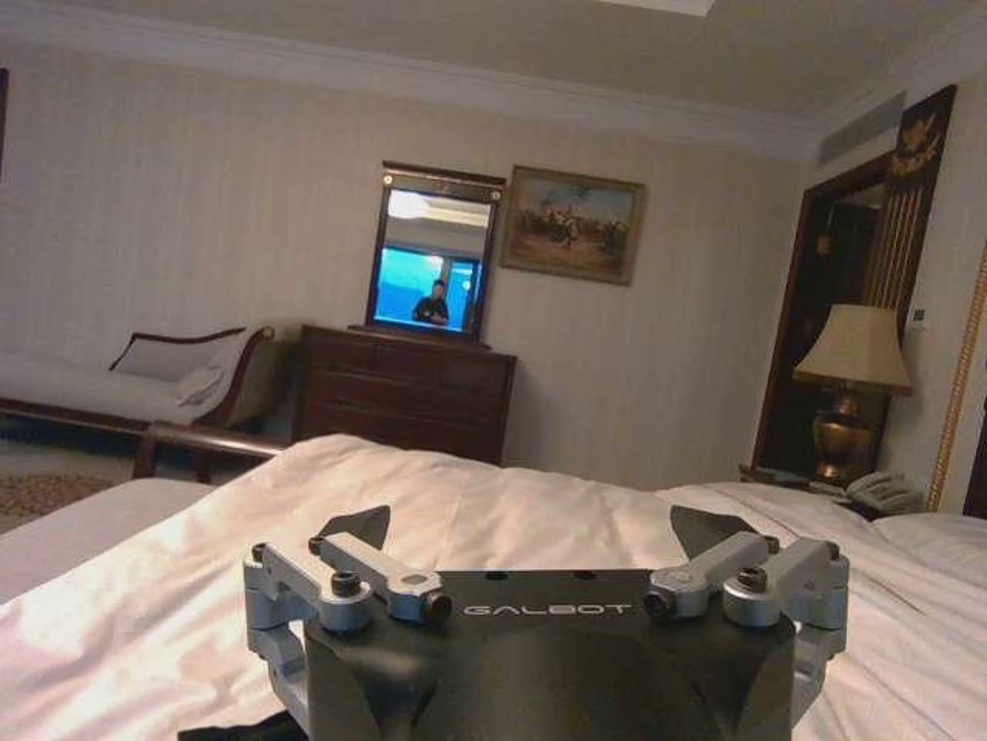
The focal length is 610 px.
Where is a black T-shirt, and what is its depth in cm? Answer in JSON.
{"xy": [429, 307], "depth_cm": 362.0}
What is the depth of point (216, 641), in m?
0.702
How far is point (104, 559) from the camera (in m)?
0.793
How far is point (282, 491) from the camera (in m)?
1.261
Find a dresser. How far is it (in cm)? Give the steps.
Position in the image: (392, 389)
Opposite edges: (301, 381), (507, 406)
Apparent size = sqrt((507 - 301)^2 + (406 - 381)^2) = 208 px
Physical size: about 109.4 cm
Distance from the camera = focal length * physical size / apparent size = 610 * 109.4 / 208 = 320.8 cm
